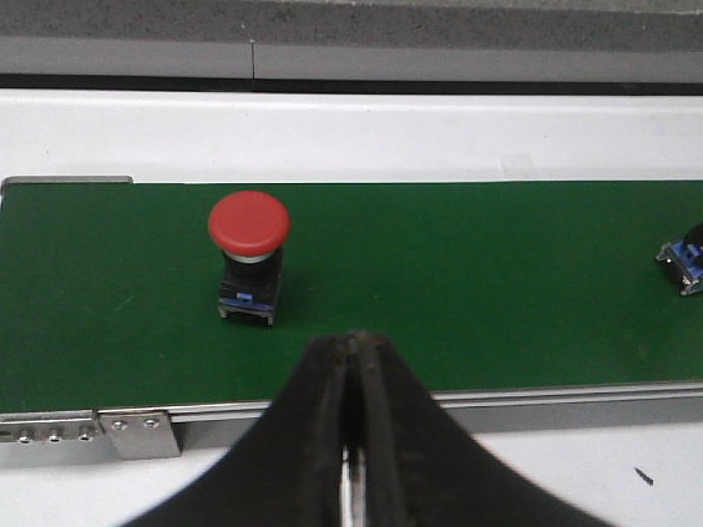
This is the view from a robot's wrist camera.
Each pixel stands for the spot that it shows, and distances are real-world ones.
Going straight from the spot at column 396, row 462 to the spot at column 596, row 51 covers 56 centimeters.
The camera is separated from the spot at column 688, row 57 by 56 centimeters.
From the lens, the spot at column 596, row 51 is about 54 centimeters away.
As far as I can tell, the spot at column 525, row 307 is 37 centimeters from the camera.
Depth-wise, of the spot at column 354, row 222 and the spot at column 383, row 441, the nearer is the spot at column 383, row 441.
